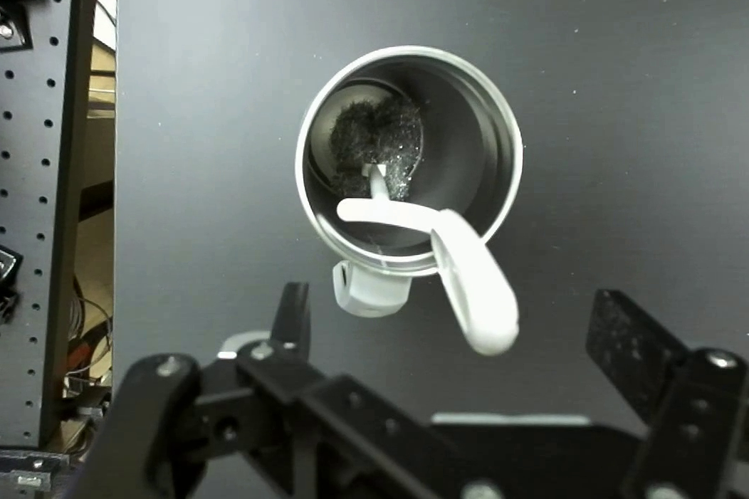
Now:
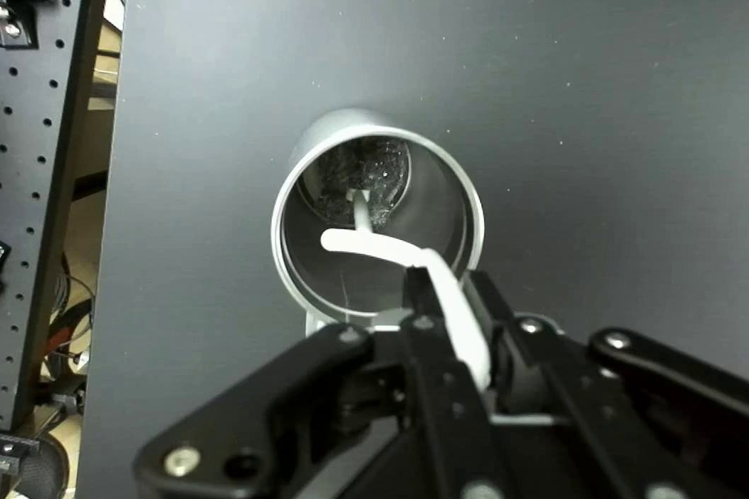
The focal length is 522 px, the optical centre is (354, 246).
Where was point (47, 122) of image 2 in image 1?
[48, 122]
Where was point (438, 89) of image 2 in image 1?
[443, 49]
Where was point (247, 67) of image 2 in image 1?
[246, 47]
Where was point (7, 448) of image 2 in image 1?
[37, 463]
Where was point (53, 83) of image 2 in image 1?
[50, 82]
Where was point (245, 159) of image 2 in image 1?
[253, 141]
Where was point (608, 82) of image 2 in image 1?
[617, 25]
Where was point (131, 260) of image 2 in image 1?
[145, 257]
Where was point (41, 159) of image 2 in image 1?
[45, 161]
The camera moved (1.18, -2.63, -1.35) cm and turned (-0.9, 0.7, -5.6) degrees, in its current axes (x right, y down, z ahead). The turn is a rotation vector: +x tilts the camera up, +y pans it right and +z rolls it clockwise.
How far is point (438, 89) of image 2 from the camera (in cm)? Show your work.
In image 1: (443, 49)
Lens distortion: small
With the camera's turn undone = (443, 49) rotated by (0.9, -0.7, 5.6) degrees = (456, 49)
Shift in y = 49 - 89 = -40 px
Pixels from centre = 49 - 246 = -197 px
Depth = (focal length × move down - pixels from centre × move ahead) / shift = (522 × (-2.63) - (-197) × (-1.35)) / (-40) = (-1372.86 - 265.95) / (-40) = -1638.81 / (-40) = 41.0 cm
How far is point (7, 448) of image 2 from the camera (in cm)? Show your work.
In image 1: (37, 463)
Lens distortion: small
With the camera's turn undone = (37, 463) rotated by (0.9, -0.7, 5.6) degrees = (11, 423)
Shift in y = 423 - 448 = -25 px
Pixels from centre = 423 - 246 = 177 px
Depth = (focal length × move down - pixels from centre × move ahead) / shift = (522 × (-2.63) - 177 × (-1.35)) / (-25) = (-1372.86 - (-238.95)) / (-25) = -1133.91 / (-25) = 45.4 cm
